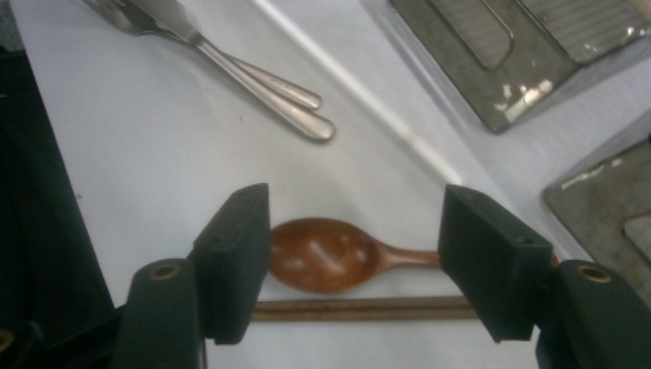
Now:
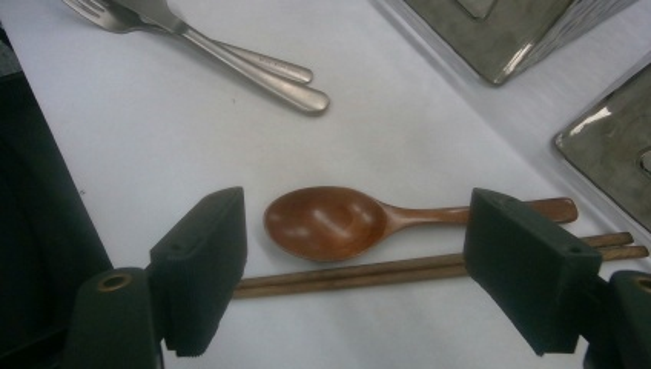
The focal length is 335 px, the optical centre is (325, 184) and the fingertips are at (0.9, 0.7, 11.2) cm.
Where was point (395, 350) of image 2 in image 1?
out of view
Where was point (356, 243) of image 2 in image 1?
[347, 278]
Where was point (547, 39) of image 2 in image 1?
[550, 97]
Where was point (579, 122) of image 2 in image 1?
[570, 178]
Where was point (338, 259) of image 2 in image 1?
[328, 292]
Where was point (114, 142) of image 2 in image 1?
[116, 147]
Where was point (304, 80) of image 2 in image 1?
[312, 106]
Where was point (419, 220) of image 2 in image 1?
[409, 261]
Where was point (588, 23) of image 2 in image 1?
[589, 83]
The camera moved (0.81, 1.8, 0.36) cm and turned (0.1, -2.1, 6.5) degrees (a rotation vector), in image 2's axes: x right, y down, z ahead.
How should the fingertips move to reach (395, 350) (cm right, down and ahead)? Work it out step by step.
In image 1: out of view, so can't triangulate
Depth by eye: about 16.9 cm
Right of the camera = (x - centre x) * depth / focal length = (395 - 325) * 16.9 / 335 = 3.5 cm
Down from the camera = (y - centre y) * depth / focal length = (350 - 184) * 16.9 / 335 = 8.4 cm
Offset = (right, down, depth) - fingertips = (3.5, 8.4, 16.9) - (0.9, 0.7, 11.2) = (2.6, 7.7, 5.7) cm
Between the fingers? no
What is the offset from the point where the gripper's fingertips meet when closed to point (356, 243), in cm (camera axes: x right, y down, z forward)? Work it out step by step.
In image 1: (347, 278)
Lens distortion: small
Corrected for the turn = (347, 278) rotated by (-0.1, 2.1, -6.5) degrees = (370, 275)
Disparity in y = 275 - 243 = 32 px
Pixels from centre = 275 - 184 = 91 px
Depth = (focal length * move down - pixels from centre * move ahead) / disparity = (335 * 1.8 - 91 * 0.36) / 32 = (603 - 32.76) / 32 = 570.24 / 32 = 17.8 cm
Right of the camera = (x - centre x) * depth / focal length = (356 - 325) * 17.8 / 335 = 1.6 cm
Down from the camera = (y - centre y) * depth / focal length = (243 - 184) * 17.8 / 335 = 3.1 cm
Offset = (right, down, depth) - fingertips = (1.6, 3.1, 17.8) - (0.9, 0.7, 11.2) = (0.7, 2.4, 6.6) cm
Between the fingers? no
